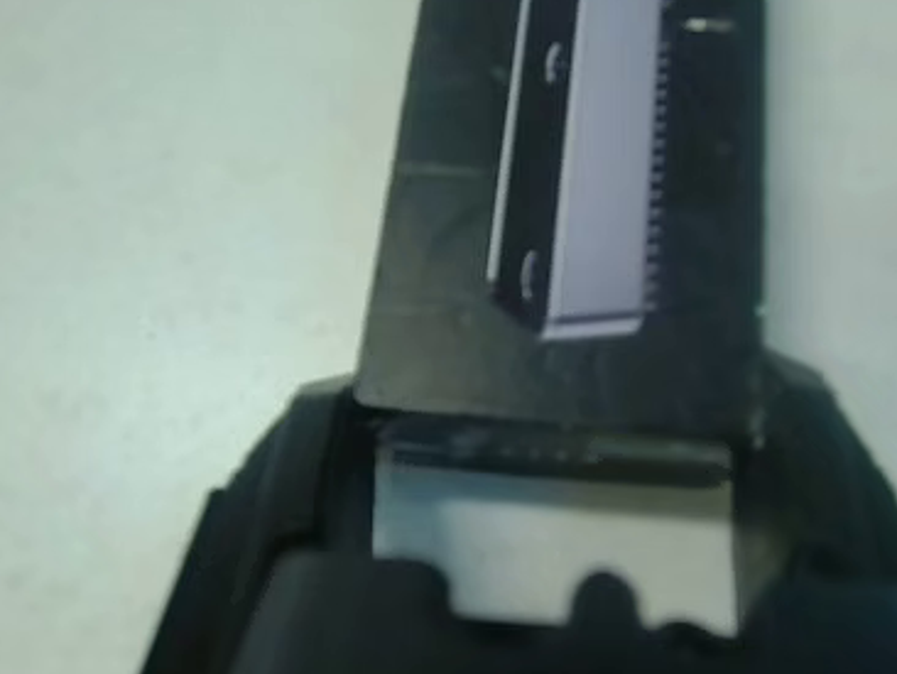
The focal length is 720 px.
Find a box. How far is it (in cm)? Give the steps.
Location: (569, 268)
Edge pixels: (397, 142), (760, 144)
Size in pixels = √((760 - 397)² + (144 - 142)²) = 363 px
Actual size ≈ 5.3 cm
Distance = focal length · actual size / size in pixels = 720 · 5.3 / 363 = 10.5 cm
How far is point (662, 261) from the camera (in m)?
0.101
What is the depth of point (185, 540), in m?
0.117
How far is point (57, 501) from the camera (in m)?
0.120
